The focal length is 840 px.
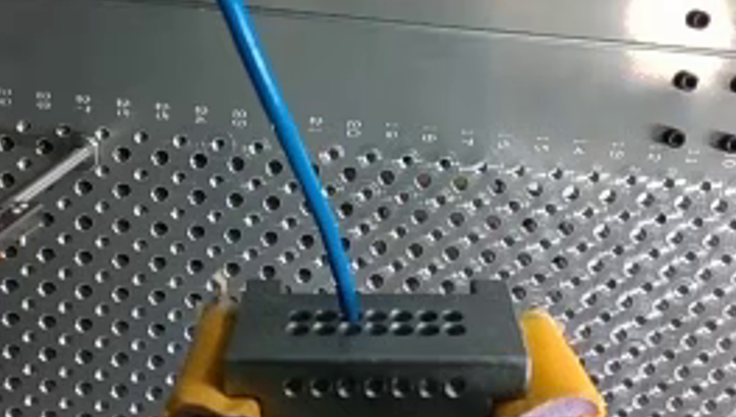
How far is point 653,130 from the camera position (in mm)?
444

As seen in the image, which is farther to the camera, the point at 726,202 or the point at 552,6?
the point at 726,202

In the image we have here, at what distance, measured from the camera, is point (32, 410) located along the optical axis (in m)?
0.49

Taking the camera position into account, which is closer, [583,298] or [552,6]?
[552,6]

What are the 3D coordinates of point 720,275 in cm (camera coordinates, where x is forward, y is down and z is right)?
(46.9, 3.7, 19.5)

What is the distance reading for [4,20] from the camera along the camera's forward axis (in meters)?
0.42

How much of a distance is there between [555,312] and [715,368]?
3.95 inches

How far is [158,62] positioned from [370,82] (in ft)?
0.36

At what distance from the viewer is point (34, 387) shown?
0.48 metres

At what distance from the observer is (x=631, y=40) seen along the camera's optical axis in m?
0.43

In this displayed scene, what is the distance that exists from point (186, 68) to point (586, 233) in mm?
231

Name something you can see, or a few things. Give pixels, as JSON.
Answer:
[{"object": "thin blue cable", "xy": [258, 76]}, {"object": "grey rectangular metal connector", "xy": [370, 342]}]

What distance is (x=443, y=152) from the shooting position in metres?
0.45

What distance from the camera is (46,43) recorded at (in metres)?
0.43

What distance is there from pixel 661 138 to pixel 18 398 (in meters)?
0.39

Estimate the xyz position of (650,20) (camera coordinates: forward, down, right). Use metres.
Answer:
(0.427, -0.094, 0.142)

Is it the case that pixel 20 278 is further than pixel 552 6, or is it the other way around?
pixel 20 278

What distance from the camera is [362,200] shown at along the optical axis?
1.488ft
